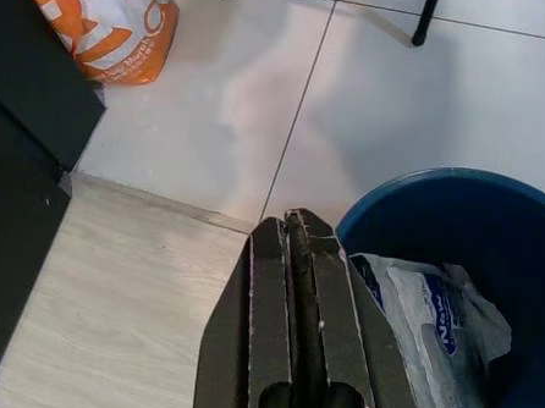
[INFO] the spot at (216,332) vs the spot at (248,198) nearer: spot at (216,332)
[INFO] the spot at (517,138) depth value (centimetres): 86
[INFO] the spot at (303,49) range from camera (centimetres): 95
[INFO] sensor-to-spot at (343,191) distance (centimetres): 84
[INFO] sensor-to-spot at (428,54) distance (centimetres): 92
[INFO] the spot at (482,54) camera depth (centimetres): 92
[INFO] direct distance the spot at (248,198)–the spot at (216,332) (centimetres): 77
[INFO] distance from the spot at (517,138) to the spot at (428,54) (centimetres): 22
